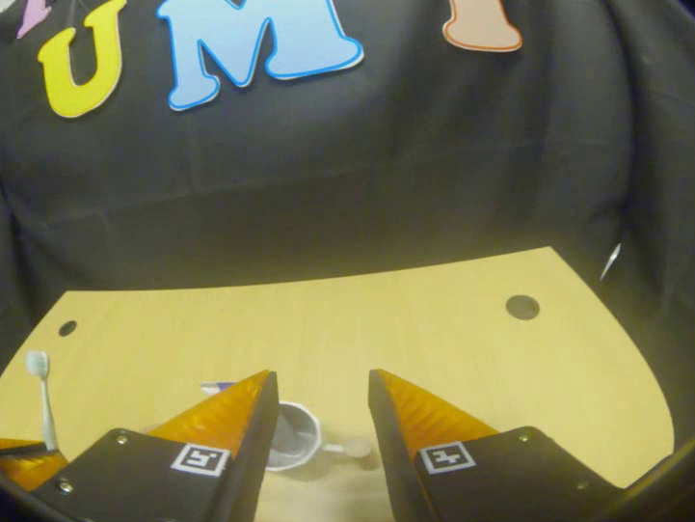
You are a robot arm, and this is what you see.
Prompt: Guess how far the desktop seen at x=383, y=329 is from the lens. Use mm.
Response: 402 mm.

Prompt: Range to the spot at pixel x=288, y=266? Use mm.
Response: 546 mm.

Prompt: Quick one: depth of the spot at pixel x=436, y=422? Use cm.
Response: 9.5 cm.

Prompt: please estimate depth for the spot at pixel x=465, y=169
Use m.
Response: 0.461 m.

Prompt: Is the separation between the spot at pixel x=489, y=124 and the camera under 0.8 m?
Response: Yes.

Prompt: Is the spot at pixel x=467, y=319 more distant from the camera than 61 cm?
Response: No.

